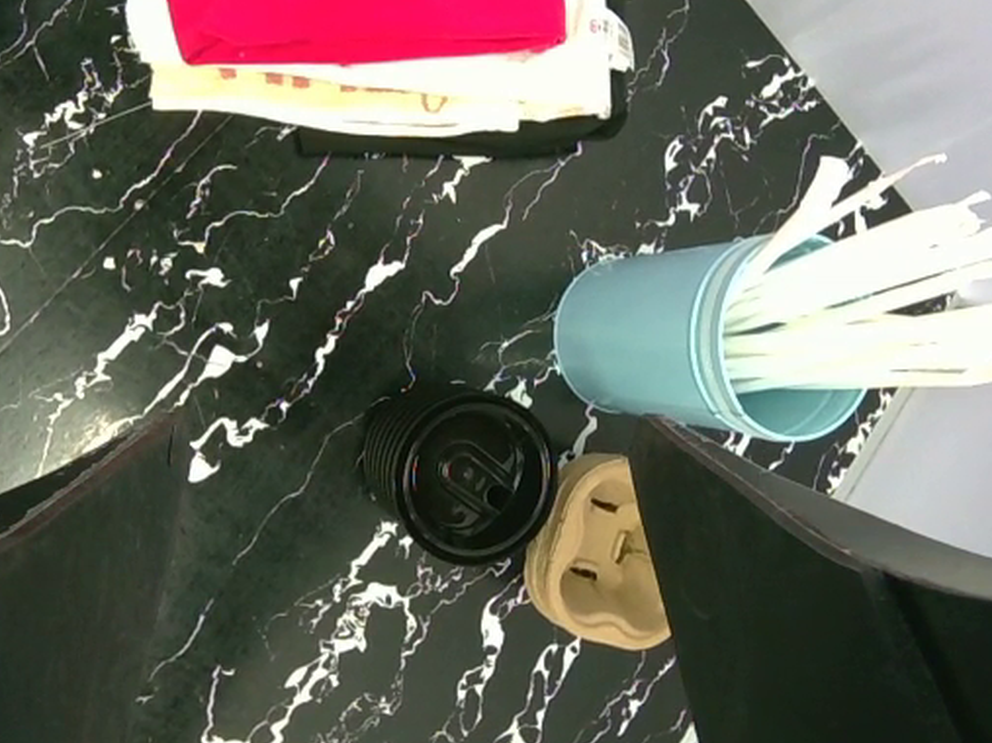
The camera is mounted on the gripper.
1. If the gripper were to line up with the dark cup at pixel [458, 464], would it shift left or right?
right
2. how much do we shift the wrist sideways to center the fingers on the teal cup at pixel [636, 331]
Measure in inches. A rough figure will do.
5 in to the right
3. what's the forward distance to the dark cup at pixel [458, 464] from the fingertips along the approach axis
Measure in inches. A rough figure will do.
5 in
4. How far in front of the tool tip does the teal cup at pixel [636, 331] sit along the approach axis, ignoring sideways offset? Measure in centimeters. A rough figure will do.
19 cm
